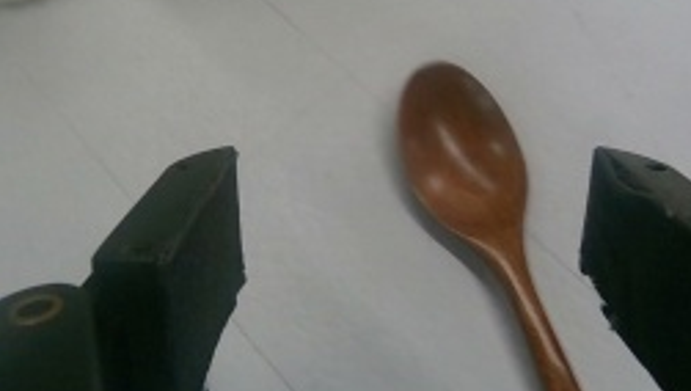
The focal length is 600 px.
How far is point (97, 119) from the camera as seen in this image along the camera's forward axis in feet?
0.756

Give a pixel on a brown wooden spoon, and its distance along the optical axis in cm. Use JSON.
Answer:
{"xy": [485, 202], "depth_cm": 19.8}

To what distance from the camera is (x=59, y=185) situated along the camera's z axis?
0.222m

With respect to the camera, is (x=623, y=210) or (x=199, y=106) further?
(x=199, y=106)

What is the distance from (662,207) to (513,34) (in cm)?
17.5

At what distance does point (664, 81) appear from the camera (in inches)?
8.97

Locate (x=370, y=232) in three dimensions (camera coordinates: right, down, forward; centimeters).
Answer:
(0.9, 1.3, 21.1)

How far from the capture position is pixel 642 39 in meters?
0.235

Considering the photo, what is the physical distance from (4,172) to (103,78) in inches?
1.98

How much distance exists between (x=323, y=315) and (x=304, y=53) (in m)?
0.103

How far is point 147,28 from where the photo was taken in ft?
0.799

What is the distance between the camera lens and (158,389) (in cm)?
7.3

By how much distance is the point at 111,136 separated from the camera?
228 millimetres

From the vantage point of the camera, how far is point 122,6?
0.814 ft

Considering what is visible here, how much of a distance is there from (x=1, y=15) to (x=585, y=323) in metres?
0.258

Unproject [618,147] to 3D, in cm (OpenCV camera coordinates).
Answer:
(10.2, -1.8, 21.9)

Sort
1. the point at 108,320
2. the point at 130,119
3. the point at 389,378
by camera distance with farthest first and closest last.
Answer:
the point at 130,119 > the point at 389,378 > the point at 108,320

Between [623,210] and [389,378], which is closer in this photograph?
[623,210]
